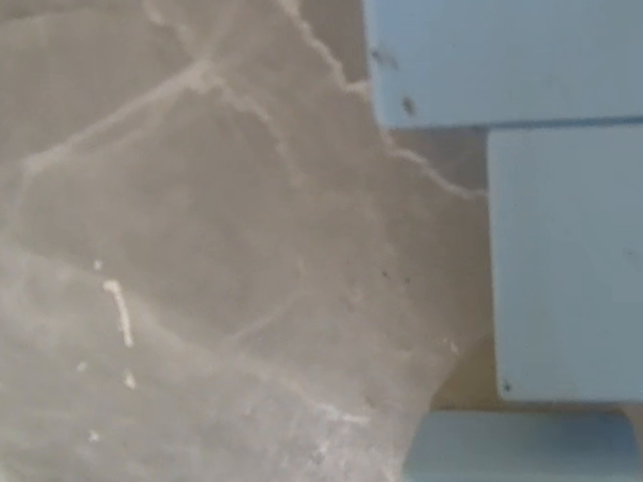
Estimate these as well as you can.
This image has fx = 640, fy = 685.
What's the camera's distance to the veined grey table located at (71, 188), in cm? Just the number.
9.5

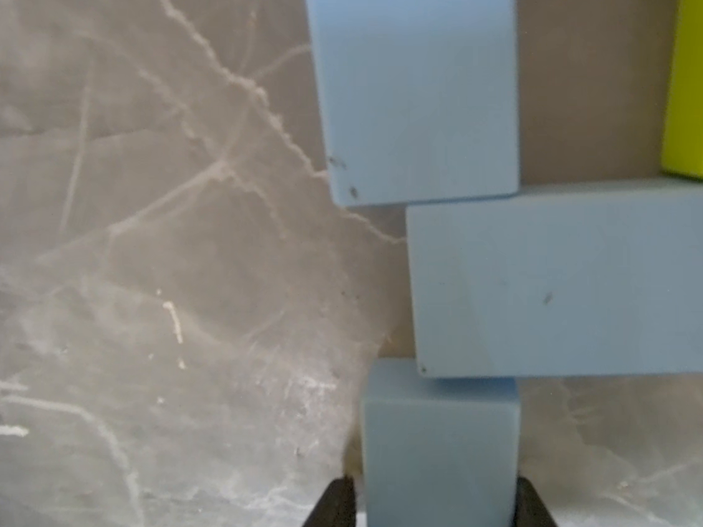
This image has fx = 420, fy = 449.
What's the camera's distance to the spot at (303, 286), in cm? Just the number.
8.6

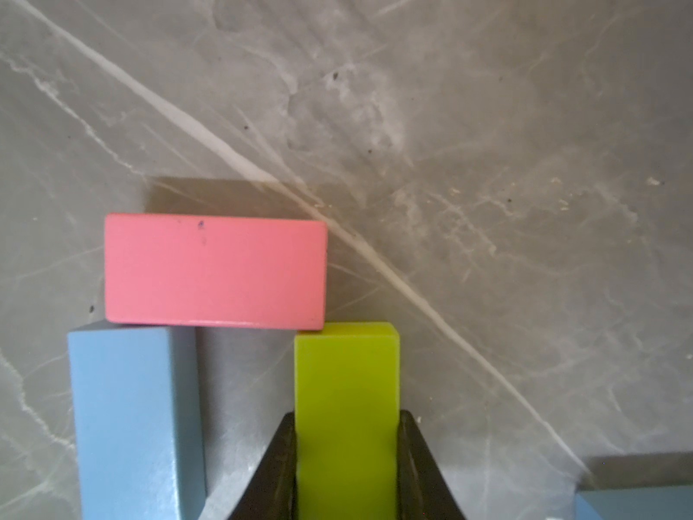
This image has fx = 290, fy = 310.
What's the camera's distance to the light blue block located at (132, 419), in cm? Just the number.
8.1

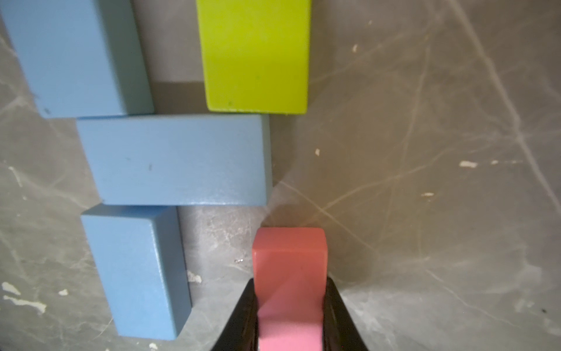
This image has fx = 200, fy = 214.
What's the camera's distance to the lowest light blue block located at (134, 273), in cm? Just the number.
8.1

